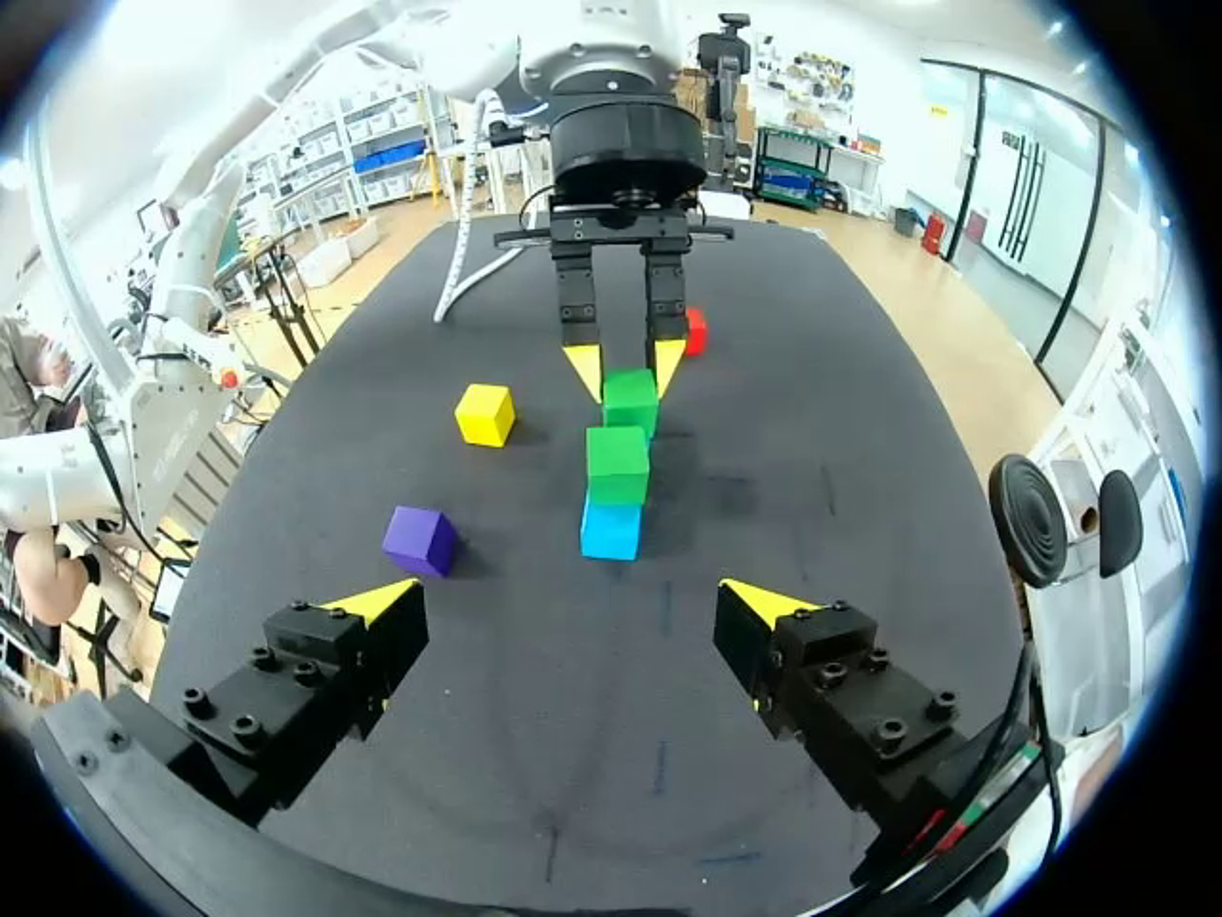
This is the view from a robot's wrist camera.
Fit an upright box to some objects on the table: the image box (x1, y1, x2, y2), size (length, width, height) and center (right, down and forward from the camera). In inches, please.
- purple cube: [382, 506, 458, 577]; [1.3, 1.2, 1.2]; [-4.2, 2.0, 8.3] in
- yellow cube: [454, 384, 516, 447]; [1.3, 1.2, 1.2]; [-3.4, -1.1, 10.7] in

